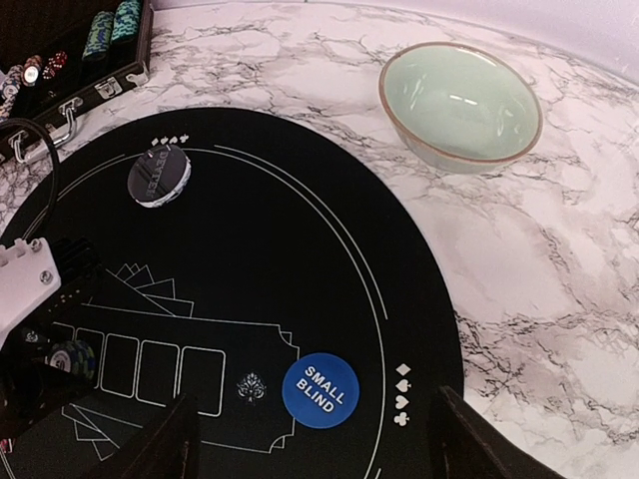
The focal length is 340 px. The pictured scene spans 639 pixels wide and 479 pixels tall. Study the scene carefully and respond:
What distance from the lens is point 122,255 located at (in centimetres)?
25.7

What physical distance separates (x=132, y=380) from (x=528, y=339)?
28.6cm

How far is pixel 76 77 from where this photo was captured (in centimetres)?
35.3

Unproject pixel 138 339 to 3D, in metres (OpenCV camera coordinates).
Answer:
(-0.130, 0.077, 0.228)

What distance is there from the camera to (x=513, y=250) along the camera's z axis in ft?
0.740

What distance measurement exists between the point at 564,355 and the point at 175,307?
0.286 metres

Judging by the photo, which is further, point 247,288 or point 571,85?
point 571,85

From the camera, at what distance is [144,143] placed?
0.303 meters

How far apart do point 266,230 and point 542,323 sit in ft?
0.703

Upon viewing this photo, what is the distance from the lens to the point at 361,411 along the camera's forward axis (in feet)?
0.641

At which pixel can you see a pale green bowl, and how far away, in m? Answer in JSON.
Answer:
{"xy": [461, 103], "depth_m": 0.241}

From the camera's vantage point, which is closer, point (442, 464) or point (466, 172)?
point (442, 464)

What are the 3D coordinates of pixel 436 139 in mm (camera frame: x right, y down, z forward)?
(97, -76, 248)

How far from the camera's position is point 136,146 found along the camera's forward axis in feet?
0.992

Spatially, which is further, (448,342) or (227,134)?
(227,134)

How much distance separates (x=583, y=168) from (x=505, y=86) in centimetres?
11.7

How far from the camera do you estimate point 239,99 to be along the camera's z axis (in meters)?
0.311

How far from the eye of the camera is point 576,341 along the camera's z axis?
0.193 meters
